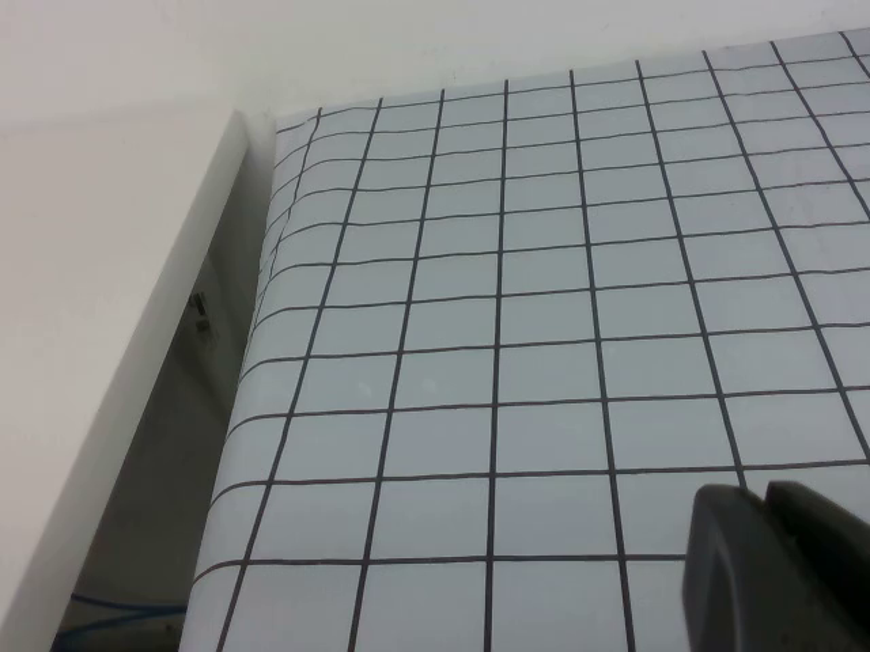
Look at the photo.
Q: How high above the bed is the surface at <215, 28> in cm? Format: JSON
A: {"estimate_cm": 6.6}
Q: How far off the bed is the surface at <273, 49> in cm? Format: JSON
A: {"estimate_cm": 4.6}
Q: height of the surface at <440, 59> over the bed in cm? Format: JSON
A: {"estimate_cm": 2.1}
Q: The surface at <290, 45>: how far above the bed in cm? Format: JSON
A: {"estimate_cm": 4.6}
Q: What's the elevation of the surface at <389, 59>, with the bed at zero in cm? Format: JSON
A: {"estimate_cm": 2.6}
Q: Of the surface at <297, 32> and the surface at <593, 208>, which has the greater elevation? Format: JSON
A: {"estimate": "surface at <297, 32>"}
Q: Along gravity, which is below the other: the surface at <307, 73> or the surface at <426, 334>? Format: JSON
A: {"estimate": "surface at <426, 334>"}
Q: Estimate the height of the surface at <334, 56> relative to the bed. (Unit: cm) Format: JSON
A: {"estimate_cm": 3.5}
